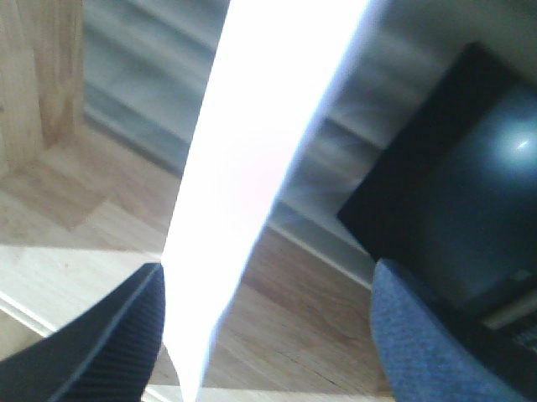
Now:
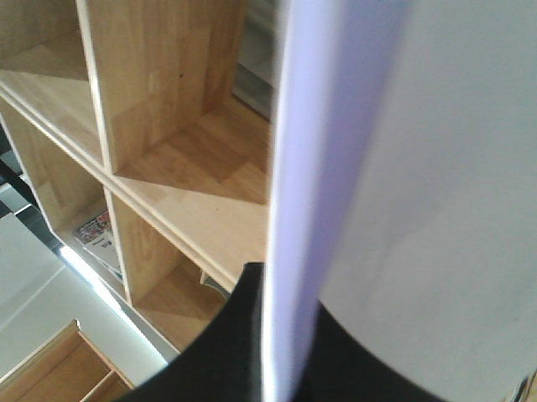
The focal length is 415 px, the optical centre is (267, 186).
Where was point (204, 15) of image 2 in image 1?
[20, 36]
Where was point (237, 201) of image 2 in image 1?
[92, 251]
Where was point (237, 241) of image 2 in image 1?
[92, 302]
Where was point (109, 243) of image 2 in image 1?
out of view
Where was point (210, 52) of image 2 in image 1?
[39, 77]
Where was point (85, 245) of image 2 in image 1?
out of view
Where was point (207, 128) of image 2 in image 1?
[52, 164]
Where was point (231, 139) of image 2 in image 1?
[83, 175]
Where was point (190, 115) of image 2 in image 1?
[27, 151]
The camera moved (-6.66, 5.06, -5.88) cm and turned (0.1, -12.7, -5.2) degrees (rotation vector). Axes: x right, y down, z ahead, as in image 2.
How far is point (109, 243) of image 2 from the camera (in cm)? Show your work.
In image 1: out of view, so can't triangulate
Depth ~ 114.1 cm
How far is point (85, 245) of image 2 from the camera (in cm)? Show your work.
In image 1: out of view, so can't triangulate
Depth ~ 114.6 cm
